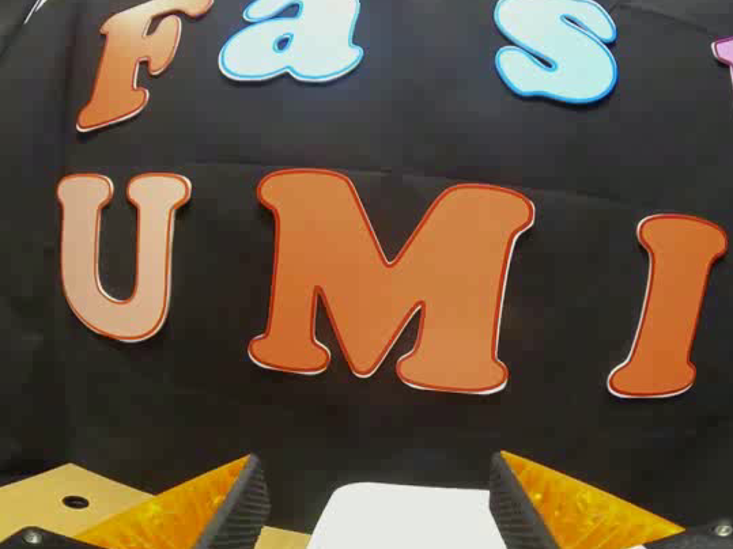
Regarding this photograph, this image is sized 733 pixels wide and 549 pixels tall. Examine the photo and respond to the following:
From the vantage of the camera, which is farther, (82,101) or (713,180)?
(82,101)

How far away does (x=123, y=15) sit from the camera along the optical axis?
0.580 m

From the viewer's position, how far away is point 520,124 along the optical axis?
499 mm

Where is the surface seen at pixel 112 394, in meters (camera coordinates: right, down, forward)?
(-0.413, 0.221, 0.593)

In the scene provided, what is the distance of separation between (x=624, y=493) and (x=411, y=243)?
53.2 cm

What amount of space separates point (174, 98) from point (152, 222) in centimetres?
21.6

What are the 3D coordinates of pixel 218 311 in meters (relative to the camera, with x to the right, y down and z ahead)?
(-0.197, 0.056, 0.552)

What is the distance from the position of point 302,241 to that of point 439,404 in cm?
28.5

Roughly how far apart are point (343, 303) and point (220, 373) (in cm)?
21.0

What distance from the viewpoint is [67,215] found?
1.916 feet

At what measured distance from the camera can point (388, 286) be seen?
51.0 centimetres

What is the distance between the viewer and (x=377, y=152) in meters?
0.523

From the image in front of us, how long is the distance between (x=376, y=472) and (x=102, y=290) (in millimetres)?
506

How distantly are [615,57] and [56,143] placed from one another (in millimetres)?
935

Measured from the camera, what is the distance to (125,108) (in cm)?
57.2

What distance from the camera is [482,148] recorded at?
0.506 m

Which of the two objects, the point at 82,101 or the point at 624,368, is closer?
the point at 624,368

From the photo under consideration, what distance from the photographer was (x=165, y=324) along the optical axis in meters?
0.565

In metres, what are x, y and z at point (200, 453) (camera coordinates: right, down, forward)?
(-0.256, 0.312, 0.583)

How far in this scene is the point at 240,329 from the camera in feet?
1.800
